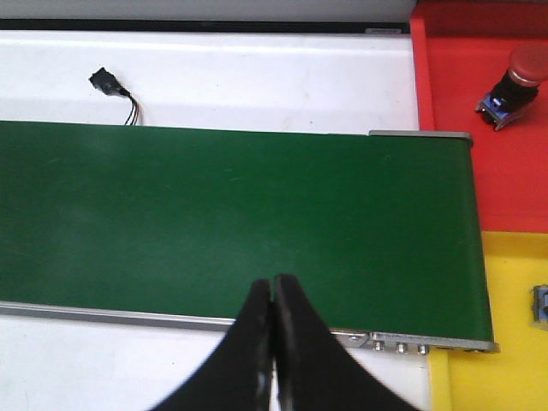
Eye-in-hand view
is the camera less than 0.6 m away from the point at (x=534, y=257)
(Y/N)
Y.
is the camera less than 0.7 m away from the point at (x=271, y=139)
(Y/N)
Y.
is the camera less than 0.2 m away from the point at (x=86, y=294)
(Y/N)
N.
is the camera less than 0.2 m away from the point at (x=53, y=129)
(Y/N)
N.
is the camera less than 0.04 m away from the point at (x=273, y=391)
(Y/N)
N.
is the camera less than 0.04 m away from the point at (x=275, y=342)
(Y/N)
N.
